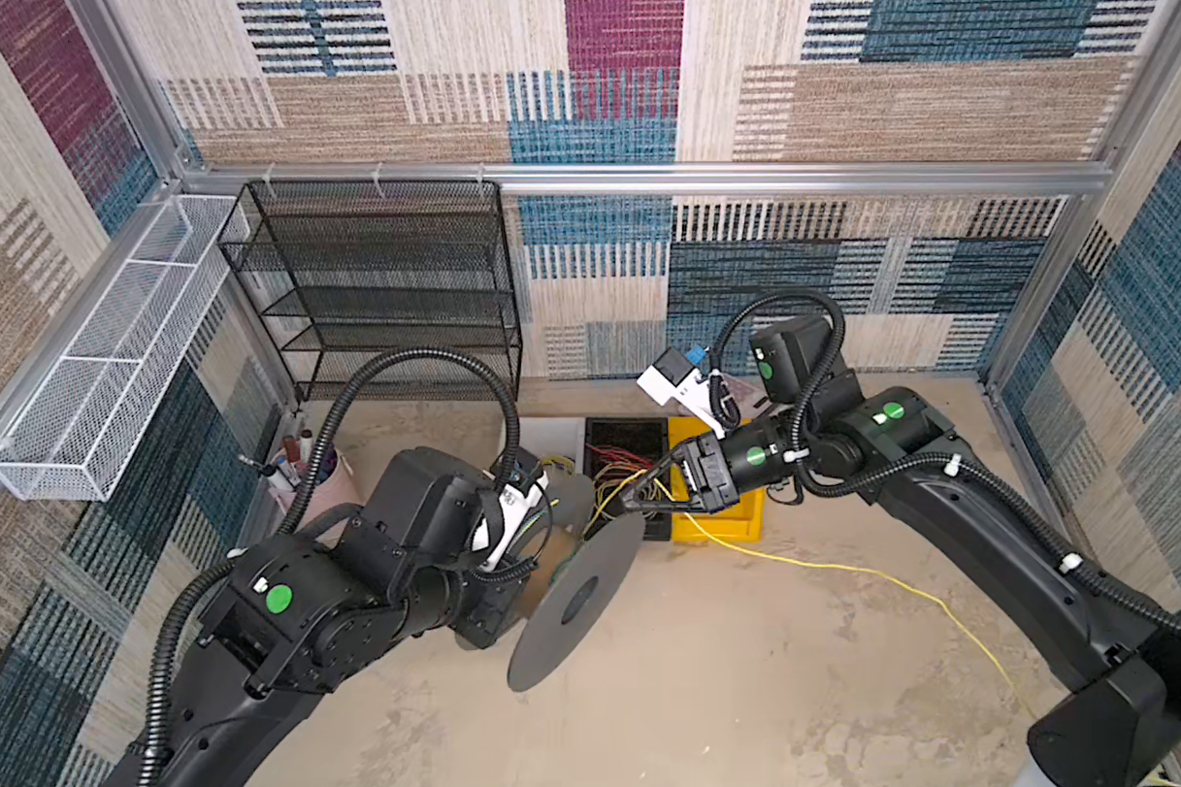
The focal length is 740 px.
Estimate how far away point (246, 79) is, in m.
0.876
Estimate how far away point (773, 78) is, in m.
0.898
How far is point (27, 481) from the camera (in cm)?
66.8
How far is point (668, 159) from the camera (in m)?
0.983
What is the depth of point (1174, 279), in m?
0.881
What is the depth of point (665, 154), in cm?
97.5
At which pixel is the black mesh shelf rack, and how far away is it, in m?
(332, 266), 1.085 m
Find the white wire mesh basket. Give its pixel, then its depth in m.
(82, 429), 0.718 m
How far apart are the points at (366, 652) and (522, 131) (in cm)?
73.8
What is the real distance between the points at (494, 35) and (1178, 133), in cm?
81.5
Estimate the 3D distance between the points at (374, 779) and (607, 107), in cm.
85.0
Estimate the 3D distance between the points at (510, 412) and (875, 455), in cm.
26.7
